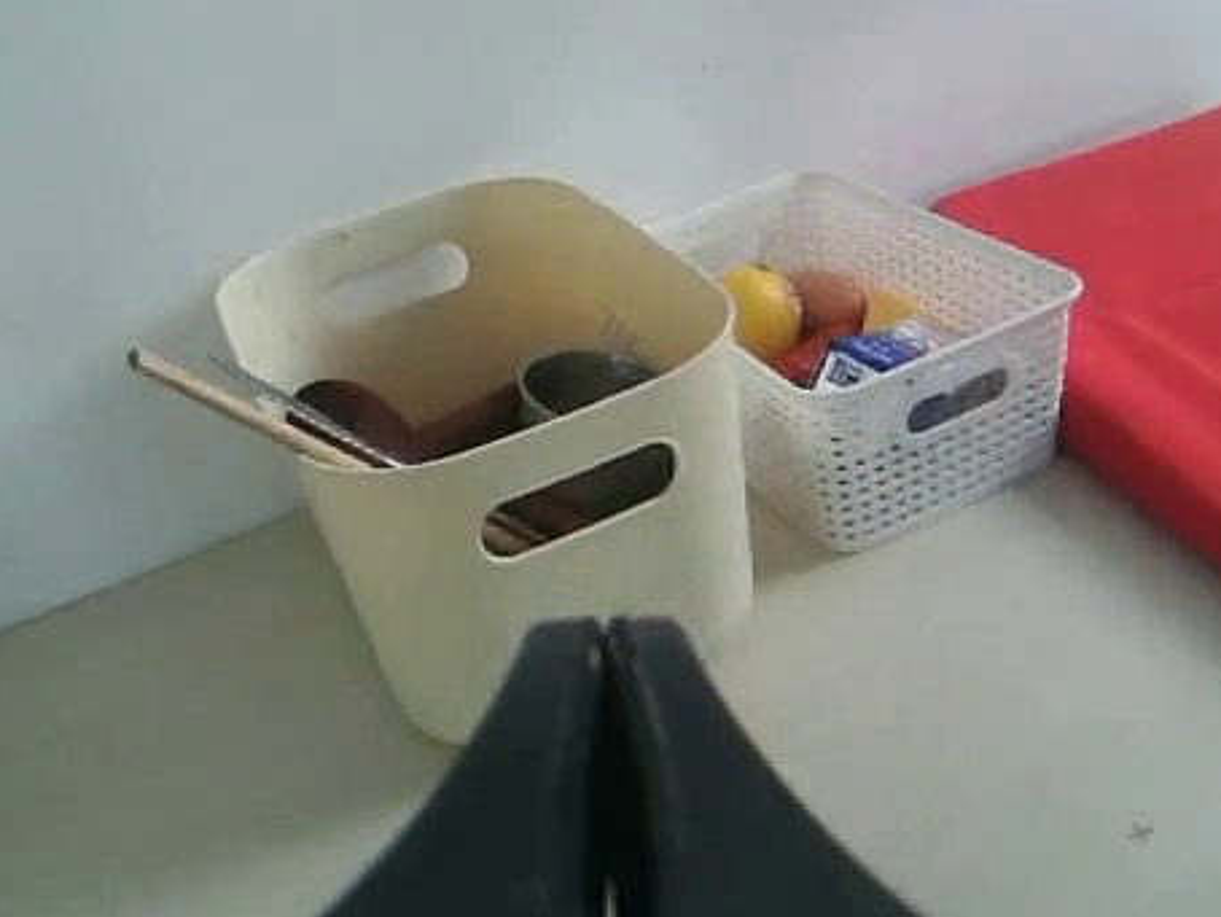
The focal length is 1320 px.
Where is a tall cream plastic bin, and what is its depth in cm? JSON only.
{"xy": [560, 272], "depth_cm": 65.7}
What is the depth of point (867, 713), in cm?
49.9
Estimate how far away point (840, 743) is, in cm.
48.9
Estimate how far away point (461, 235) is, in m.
0.667
